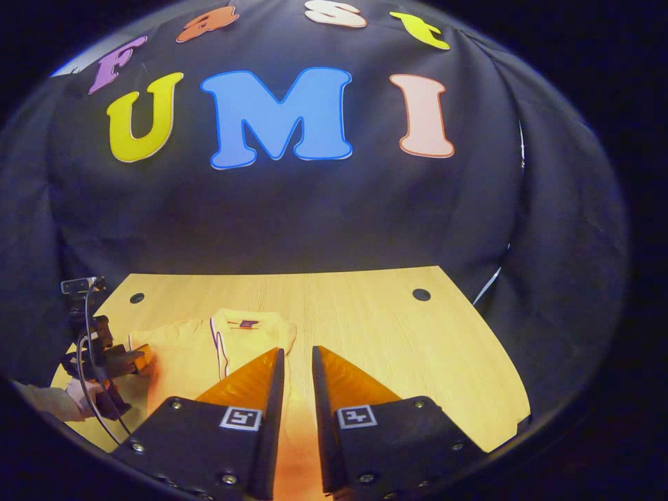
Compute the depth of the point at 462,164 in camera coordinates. Approximately 21.9in.
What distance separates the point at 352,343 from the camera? Looks like 16.8in.
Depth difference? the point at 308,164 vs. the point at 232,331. My estimate is 3.9in.
